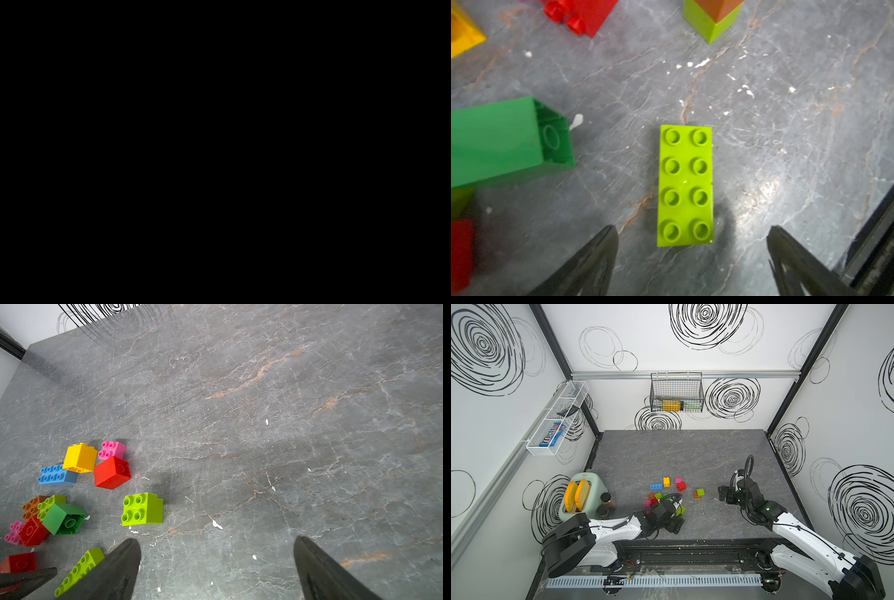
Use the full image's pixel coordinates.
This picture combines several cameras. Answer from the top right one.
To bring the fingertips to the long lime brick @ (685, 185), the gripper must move 0.5cm to the left, 2.1cm up and 1.7cm forward.
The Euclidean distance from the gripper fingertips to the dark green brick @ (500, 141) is 10.2cm.
